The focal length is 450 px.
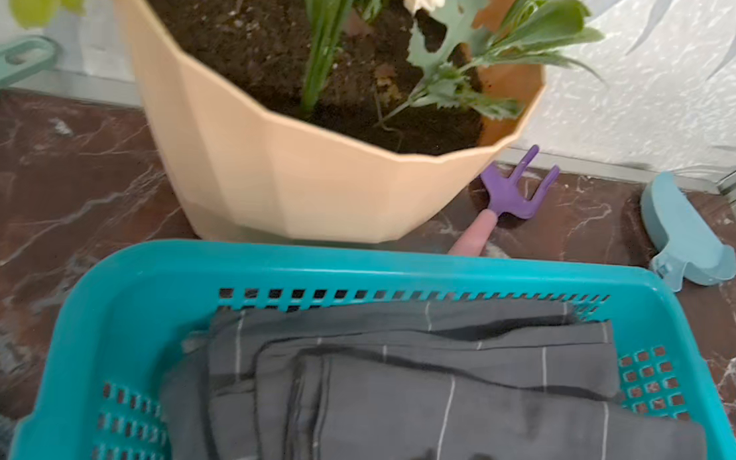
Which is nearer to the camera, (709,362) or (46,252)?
(46,252)

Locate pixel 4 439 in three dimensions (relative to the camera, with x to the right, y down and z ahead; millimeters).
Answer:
(-158, 88, 234)

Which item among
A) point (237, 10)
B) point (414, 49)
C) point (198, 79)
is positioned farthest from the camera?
point (237, 10)

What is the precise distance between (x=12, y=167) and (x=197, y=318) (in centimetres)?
17.3

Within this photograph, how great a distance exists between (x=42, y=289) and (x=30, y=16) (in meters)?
0.171

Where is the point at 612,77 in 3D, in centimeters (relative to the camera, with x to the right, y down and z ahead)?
(25.0, -14.7, 41.7)

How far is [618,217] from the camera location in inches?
18.51

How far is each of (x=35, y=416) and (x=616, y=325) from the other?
319 mm

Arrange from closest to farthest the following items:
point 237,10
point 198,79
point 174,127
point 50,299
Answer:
point 198,79, point 174,127, point 237,10, point 50,299

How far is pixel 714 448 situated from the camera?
0.247 m

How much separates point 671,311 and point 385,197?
233 millimetres

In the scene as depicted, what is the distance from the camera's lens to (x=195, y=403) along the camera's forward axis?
211mm

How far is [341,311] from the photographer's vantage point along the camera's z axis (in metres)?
0.245

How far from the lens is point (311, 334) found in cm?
23.9

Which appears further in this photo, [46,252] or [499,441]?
[46,252]

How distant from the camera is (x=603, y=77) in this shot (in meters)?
0.418

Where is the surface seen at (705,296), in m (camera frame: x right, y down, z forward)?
(0.393, 0.074, 0.458)

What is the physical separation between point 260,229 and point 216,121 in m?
0.071

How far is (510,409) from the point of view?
0.249 m

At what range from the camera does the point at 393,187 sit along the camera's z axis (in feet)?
0.606

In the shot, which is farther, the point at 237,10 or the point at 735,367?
the point at 735,367

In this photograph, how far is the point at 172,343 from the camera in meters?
0.226

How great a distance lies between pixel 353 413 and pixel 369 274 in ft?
0.208
